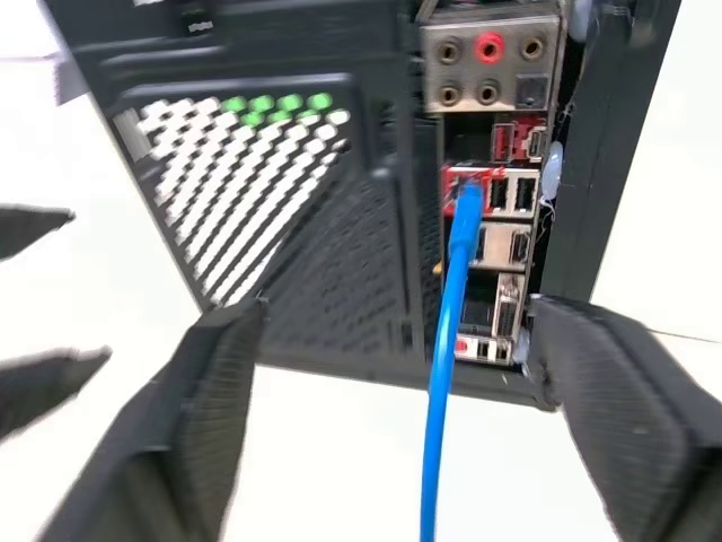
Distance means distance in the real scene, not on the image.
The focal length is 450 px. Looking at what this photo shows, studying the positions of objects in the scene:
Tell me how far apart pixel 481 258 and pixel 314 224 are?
7.0cm

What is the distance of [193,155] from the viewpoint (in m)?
0.176

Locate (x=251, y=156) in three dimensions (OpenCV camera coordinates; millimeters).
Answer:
(-40, -43, 169)

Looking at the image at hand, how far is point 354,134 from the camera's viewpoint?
0.503ft

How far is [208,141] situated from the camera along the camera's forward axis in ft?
0.556

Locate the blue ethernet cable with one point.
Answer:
(450, 340)

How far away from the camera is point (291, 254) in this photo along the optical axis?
0.200 m

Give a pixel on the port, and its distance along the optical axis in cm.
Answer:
(456, 183), 16.0 cm

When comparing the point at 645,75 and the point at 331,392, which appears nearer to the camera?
the point at 645,75

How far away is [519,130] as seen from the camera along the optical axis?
5.62 inches

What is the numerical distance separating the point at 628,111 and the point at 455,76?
0.052 m

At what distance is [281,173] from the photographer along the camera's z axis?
17.1 cm

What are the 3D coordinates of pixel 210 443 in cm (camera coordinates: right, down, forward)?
(-2.2, 2.6, 6.8)

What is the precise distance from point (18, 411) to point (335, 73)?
0.437 ft

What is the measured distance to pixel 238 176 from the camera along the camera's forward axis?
0.582 ft

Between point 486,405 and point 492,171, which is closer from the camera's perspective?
point 492,171

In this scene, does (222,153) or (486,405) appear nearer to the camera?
(222,153)

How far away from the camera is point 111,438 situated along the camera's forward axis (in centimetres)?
6.1

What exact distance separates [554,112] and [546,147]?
12 millimetres
